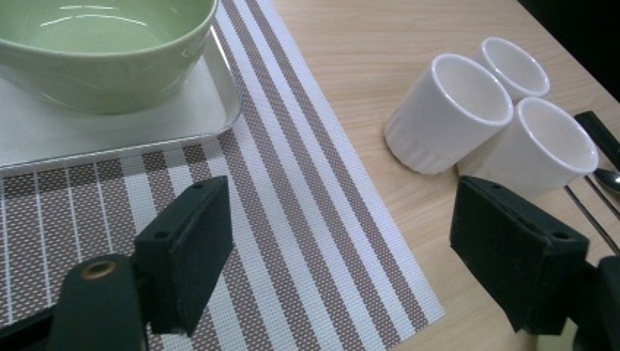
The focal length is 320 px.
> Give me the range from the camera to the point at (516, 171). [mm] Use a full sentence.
Along the camera's viewing axis, the point at (516, 171) is 214 millimeters out.
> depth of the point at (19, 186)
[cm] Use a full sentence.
The range from the camera to the point at (19, 186) is 15.4 centimeters.
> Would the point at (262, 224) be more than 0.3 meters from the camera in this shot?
no
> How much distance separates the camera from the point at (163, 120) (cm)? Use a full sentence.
The range from the camera to the point at (163, 120) is 19.5 centimeters.
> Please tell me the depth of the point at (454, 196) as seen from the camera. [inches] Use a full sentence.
The estimated depth of the point at (454, 196) from the camera is 9.8 inches.
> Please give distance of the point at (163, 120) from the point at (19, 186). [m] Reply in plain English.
Straight-line distance, the point at (163, 120) to the point at (19, 186): 0.077 meters.
